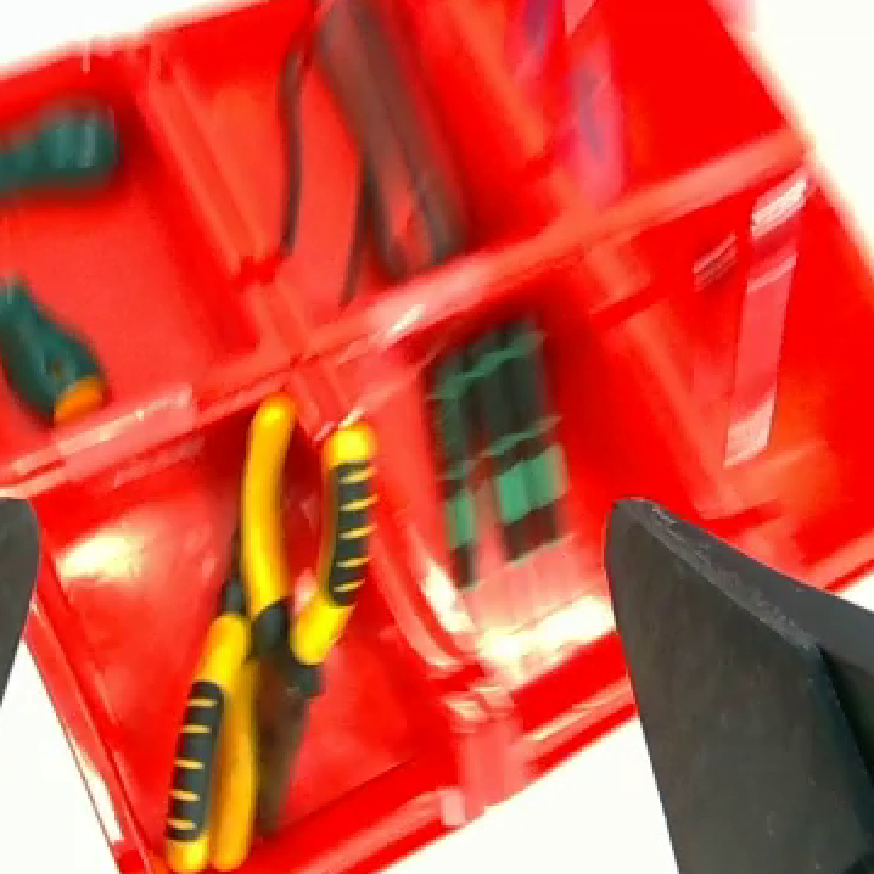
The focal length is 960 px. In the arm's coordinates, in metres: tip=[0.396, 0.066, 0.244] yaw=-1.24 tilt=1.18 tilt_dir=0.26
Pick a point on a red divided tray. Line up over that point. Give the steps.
Red divided tray: at (346, 850)
Where the gripper would land: (235, 621)
Gap right in the image ≈ 0.040 m
Gap up in the image ≈ -0.077 m
Image right, in the arm's axes = (cos(yaw), sin(yaw)) = (cos(-1.24), sin(-1.24)) = (0.325, -0.946)
Image up, in the arm's axes = (-sin(yaw), cos(yaw)) = (0.946, 0.325)
Move = gap right × image right + gap up × image up = 0.040 × (0.325, -0.946) + (-0.077) × (0.946, 0.325) = (-0.060, -0.063) m
Target = tip + move = (0.396, 0.066) + (-0.060, -0.063) = (0.336, 0.003) m
Distance to move = √((-0.060)² + (-0.063)²) = 0.087 m
Lined up already (within 0.02 m)? 0.087 ≥ 0.02, so no
